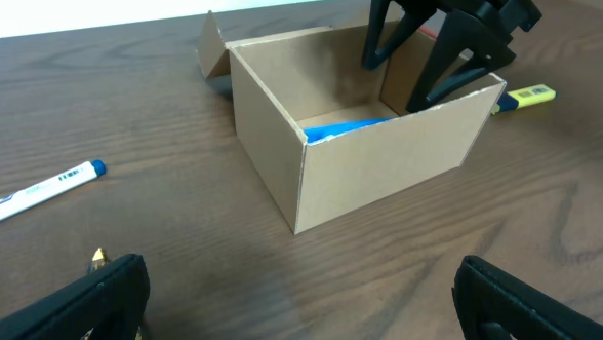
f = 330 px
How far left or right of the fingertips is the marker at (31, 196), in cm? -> 21.5 cm to the left to line up with the marker at (31, 196).
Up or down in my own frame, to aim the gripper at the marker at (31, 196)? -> For pointing at the marker at (31, 196), the required vertical shift in the gripper frame is down.
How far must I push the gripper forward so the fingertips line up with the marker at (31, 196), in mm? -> 152 mm in the pointing direction.
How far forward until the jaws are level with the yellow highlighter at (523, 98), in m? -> 0.335 m forward.
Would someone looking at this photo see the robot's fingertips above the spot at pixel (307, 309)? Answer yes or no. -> Yes.
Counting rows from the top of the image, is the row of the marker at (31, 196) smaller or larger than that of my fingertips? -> The row number is smaller for the marker at (31, 196).
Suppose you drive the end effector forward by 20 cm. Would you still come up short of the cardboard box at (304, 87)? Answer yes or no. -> yes
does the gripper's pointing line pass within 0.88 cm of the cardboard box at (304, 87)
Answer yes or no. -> no
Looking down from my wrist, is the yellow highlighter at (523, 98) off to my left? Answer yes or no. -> no
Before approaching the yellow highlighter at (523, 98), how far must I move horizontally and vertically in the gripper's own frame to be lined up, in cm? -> In the tool frame, pointing the fingers straight at the yellow highlighter at (523, 98) calls for a shift of 28.3 cm to the right and 4.5 cm down.
